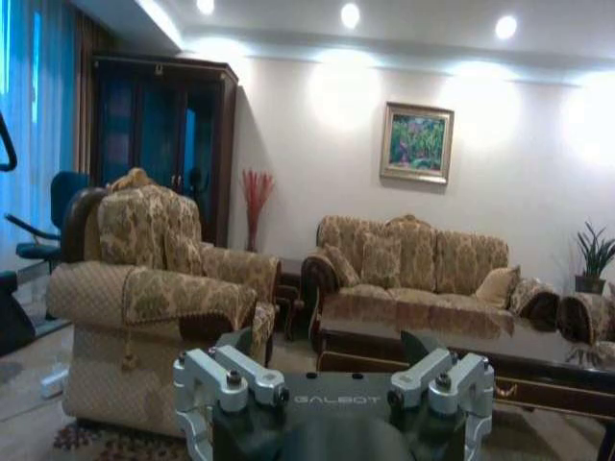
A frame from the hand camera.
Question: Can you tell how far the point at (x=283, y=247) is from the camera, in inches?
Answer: The point at (x=283, y=247) sits about 147.5 inches away.

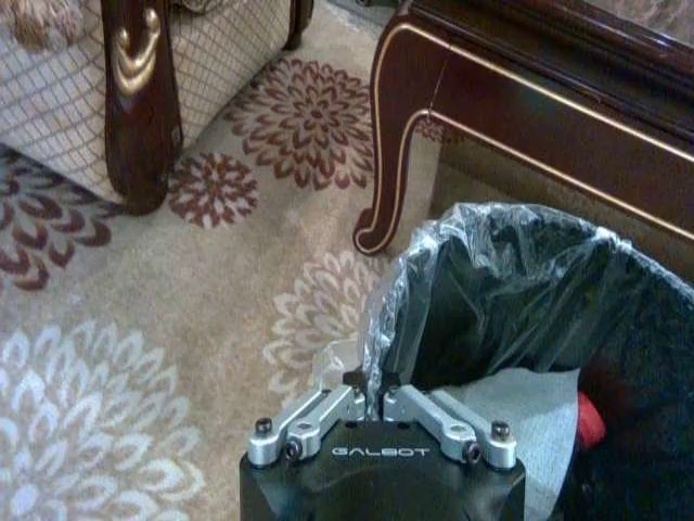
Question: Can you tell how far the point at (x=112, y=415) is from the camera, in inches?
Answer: The point at (x=112, y=415) sits about 21.9 inches away.

